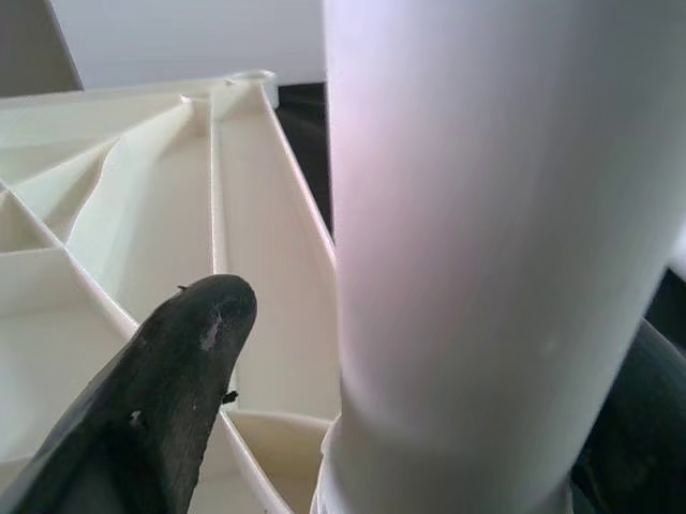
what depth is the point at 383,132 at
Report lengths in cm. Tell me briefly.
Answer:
Looks like 5.0 cm.
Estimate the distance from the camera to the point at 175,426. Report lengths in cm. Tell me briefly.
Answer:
6.3 cm from the camera.
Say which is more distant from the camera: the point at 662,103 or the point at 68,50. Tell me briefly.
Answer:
Farther: the point at 68,50
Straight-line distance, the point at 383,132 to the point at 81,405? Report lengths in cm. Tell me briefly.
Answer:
That's roughly 5.6 cm.
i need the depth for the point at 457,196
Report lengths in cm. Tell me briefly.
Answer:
The depth is 4.6 cm.
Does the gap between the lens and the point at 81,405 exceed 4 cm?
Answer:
yes
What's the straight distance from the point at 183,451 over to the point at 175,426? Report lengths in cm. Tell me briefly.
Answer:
It comes to 0.5 cm.
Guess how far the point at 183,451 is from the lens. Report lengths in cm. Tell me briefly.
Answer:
Approximately 6.5 cm.
